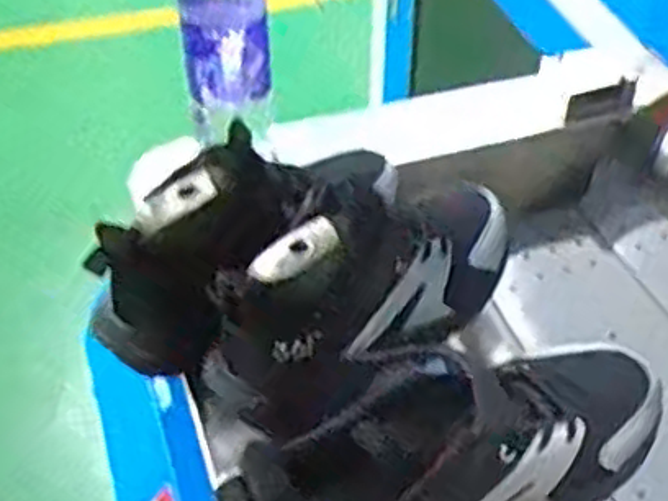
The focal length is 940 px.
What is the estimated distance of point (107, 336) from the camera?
2.167ft

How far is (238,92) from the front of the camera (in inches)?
28.97

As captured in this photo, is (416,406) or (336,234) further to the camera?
(336,234)

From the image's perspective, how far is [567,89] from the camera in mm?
831

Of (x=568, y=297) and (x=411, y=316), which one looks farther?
(x=568, y=297)

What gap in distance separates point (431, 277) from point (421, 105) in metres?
0.269

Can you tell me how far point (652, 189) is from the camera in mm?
845

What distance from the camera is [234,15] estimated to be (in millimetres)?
690

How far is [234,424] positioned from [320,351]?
0.068 m

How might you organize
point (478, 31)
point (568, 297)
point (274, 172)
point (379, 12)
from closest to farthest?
point (274, 172) < point (568, 297) < point (478, 31) < point (379, 12)

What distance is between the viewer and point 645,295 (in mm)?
777

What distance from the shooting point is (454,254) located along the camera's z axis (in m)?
0.647

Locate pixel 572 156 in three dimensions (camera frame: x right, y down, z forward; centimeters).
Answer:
(22.2, -8.8, 86.1)

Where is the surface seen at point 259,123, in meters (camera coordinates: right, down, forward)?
(-0.060, -0.104, 0.774)

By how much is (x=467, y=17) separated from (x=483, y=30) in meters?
0.035

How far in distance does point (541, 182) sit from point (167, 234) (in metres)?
0.396

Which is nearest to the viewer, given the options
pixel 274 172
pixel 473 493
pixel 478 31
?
pixel 473 493

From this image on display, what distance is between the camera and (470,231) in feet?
2.178

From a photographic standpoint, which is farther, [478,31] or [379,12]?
[379,12]

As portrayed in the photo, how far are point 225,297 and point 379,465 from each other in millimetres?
149

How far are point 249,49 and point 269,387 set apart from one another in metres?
0.272

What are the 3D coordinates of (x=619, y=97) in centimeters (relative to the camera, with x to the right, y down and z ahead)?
(26.2, -14.1, 84.1)

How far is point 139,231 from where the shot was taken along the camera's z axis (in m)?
0.599
